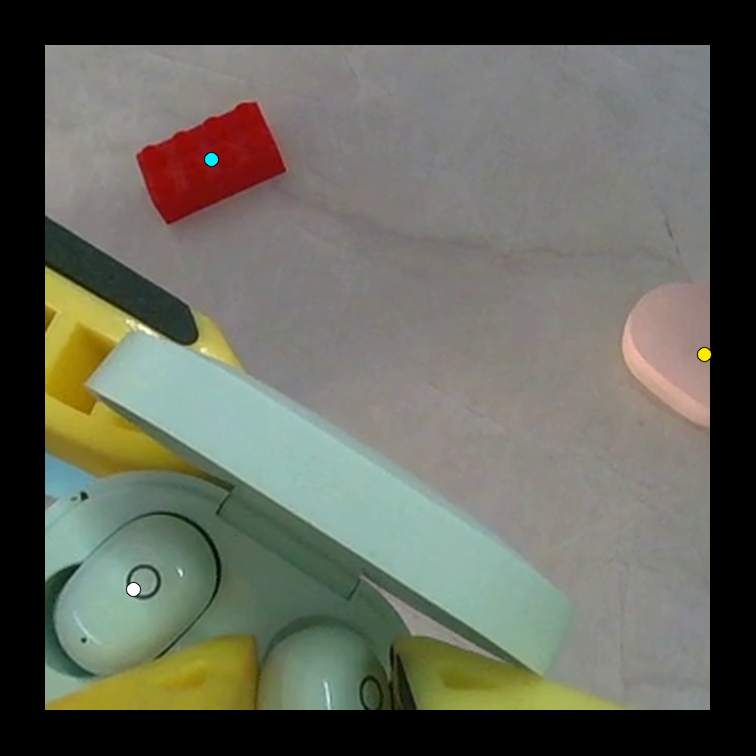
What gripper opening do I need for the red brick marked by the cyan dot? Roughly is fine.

Width-wise, the red brick marked by the cyan dot comes in at 35 millimetres.

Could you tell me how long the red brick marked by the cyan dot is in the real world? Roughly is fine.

At full length, the red brick marked by the cyan dot measures close to 65 millimetres.

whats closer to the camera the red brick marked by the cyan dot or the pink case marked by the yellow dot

Between the red brick marked by the cyan dot and the pink case marked by the yellow dot, the one closer to the camera is the pink case.

